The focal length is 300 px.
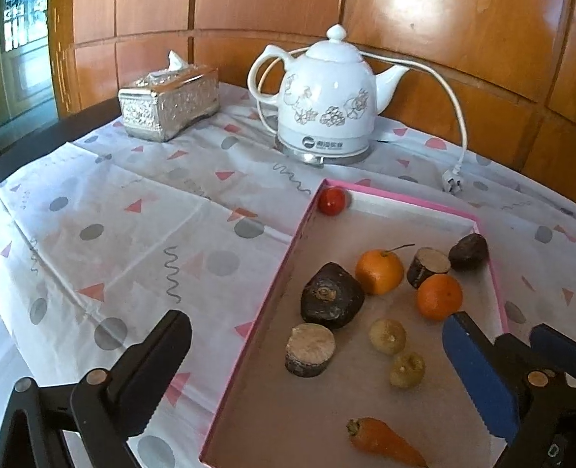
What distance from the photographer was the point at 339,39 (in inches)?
13.90

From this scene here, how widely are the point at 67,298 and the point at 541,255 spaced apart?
539mm

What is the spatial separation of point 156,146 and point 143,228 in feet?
0.686

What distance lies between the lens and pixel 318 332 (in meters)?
0.191

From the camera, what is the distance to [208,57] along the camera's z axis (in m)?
0.609

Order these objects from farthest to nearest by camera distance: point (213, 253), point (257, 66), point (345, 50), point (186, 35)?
point (186, 35) → point (257, 66) → point (345, 50) → point (213, 253)

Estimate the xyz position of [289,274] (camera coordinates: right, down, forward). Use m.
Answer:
(0.001, 0.034, 0.255)

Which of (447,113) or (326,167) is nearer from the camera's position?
(326,167)

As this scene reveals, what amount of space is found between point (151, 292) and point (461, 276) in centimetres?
28.7

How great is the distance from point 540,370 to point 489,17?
0.519 meters

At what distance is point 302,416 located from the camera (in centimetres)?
16.7

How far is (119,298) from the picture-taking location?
0.743ft

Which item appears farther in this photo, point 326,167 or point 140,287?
point 326,167

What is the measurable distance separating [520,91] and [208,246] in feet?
1.723

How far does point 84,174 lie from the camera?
1.235 ft

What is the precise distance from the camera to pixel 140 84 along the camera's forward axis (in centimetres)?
42.1

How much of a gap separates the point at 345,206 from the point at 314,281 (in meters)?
0.139

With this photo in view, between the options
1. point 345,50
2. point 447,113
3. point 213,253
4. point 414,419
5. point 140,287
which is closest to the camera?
point 414,419

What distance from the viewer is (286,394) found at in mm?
178

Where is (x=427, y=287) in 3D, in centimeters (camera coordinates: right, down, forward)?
(10.7, 4.3, 21.4)

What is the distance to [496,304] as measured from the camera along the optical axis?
0.678 feet

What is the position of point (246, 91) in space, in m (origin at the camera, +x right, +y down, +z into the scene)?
(-0.097, -0.313, 0.615)

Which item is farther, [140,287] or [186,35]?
[186,35]
